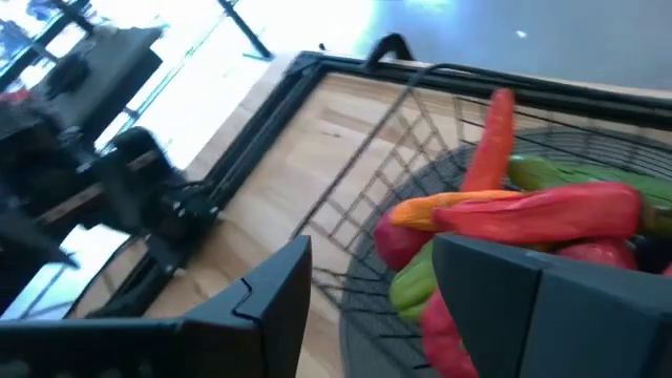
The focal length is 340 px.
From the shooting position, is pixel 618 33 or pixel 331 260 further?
pixel 618 33

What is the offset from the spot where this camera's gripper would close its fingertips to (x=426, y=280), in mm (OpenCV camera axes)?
(54, 51, 151)

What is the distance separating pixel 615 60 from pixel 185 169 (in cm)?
163.4

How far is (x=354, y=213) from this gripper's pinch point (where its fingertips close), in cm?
31.3

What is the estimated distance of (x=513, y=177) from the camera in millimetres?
290

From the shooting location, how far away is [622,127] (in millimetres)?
327

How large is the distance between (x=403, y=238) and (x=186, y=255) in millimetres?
376

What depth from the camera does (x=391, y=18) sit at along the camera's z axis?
85.54 inches

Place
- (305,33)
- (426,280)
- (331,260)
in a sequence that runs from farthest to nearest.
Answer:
(305,33)
(331,260)
(426,280)

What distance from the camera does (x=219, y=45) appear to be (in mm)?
3149

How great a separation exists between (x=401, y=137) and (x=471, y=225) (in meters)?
0.225

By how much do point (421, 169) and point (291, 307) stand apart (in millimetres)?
352

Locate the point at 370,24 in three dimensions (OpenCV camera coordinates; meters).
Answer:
(0.181, -1.099, 2.249)

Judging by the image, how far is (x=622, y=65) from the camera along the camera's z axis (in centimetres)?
132.6

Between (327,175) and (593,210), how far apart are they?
1.081ft

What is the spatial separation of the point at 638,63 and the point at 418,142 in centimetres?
142.7

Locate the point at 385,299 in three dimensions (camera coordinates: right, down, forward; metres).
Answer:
(0.044, 0.112, 0.346)

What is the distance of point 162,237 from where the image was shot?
0.526 meters

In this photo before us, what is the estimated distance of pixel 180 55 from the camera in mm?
3181

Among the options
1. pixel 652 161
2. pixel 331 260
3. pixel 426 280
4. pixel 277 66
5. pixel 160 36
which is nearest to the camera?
pixel 426 280

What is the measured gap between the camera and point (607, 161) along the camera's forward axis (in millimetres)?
319

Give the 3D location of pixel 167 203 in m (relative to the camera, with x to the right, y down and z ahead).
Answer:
(-0.275, 0.020, 0.530)

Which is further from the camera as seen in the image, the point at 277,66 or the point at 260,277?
the point at 277,66

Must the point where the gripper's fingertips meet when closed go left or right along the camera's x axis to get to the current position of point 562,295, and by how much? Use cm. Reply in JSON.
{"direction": "right", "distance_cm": 2.6}

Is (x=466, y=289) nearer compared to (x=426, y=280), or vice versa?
(x=466, y=289)

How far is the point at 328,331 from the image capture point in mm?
367

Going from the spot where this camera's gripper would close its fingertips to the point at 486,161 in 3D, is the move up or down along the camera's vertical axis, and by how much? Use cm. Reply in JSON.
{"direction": "up", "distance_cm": 4.3}
